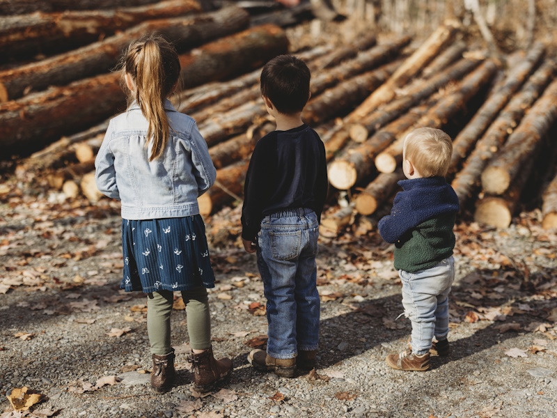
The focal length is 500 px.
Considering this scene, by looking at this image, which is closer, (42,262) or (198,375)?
(198,375)

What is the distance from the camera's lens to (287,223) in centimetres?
308

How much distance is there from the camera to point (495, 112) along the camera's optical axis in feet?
28.6

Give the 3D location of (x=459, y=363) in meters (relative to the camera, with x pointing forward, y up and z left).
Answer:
(3.59, -1.10, -1.29)

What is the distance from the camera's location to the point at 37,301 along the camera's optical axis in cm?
454

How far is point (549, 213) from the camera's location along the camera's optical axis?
6461 mm

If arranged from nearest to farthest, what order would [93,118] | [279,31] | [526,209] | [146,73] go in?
[146,73] → [526,209] → [93,118] → [279,31]

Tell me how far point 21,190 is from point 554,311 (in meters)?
7.32

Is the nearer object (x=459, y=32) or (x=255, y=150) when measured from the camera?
(x=255, y=150)

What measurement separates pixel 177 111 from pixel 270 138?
0.58 m

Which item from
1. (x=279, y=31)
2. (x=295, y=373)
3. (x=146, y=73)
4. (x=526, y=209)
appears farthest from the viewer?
(x=279, y=31)

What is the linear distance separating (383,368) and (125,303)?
240cm

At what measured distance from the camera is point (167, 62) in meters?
2.82

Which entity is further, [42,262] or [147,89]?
[42,262]

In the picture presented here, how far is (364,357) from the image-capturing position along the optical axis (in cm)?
369

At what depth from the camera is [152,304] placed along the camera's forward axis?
3.04 m

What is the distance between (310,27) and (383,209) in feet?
37.7

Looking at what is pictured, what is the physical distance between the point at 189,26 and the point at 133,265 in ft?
28.4

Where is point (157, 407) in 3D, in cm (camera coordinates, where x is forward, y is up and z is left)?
(299, -118, 72)

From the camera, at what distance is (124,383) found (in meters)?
3.27

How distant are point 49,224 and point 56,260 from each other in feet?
3.93

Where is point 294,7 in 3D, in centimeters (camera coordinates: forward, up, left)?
(1512, 605, -47)

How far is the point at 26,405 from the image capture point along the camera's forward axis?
2.97 m
